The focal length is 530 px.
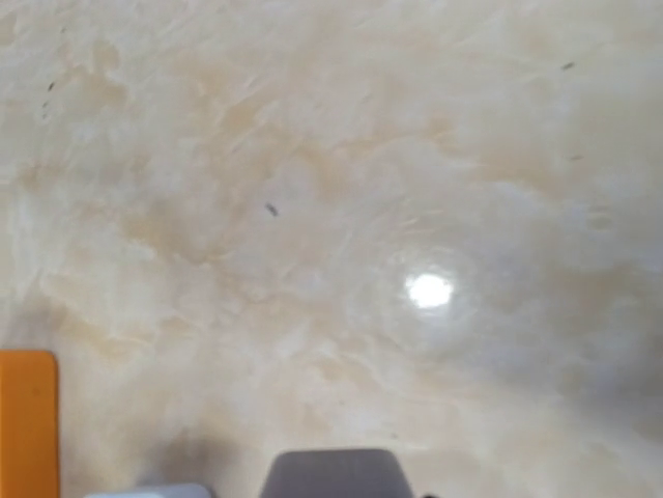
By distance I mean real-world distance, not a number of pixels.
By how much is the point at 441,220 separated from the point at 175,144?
11.9 centimetres

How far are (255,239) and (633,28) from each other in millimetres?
160

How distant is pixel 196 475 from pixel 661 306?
0.170 meters

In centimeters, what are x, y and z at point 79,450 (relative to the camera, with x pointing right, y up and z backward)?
(-10.6, -8.6, -20.6)

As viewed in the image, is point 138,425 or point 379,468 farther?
point 138,425

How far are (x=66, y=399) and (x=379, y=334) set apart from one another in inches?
5.62

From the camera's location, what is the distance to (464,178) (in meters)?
0.176

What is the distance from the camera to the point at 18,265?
0.241 metres

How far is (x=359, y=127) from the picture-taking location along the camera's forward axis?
19.3cm

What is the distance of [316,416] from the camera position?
0.175 meters

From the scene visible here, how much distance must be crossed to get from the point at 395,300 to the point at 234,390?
0.067 metres

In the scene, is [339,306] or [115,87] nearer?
[339,306]

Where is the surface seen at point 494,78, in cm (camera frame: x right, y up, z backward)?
(6.0, 6.1, -17.9)

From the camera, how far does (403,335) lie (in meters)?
0.171

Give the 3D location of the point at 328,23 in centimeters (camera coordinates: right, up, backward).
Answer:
(0.1, 9.3, -20.8)

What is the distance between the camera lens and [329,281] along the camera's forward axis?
184mm

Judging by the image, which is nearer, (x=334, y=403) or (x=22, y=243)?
(x=334, y=403)

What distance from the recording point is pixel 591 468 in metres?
0.143

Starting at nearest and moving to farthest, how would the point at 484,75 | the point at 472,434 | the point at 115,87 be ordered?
the point at 472,434, the point at 484,75, the point at 115,87

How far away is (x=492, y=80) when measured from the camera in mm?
179

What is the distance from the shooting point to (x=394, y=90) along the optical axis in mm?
191

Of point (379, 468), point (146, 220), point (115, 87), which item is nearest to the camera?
point (379, 468)

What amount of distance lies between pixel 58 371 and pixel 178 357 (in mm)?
67
